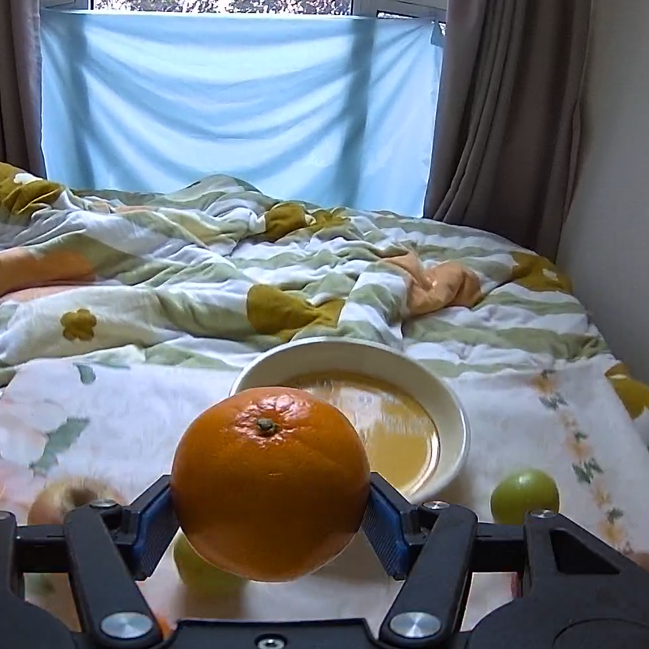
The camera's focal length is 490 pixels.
> Which way should the green fruit at [527, 490] slide to get farther from the centre of the photo, right or left?
right
> Should the photographer's focus distance for the green fruit at [527, 490] be set nearer or farther compared with that for the large orange at [269, 488]?
farther
> After mirroring the image left-to-right, would the large orange at [269, 488] sit to the right or left of the green fruit at [527, 490]?
right
> If the green fruit at [527, 490] and the large orange at [269, 488] were lined up directly in front of the lens without changing how far each is from it, which would stay fully visible, the green fruit at [527, 490] or the large orange at [269, 488]?
the large orange
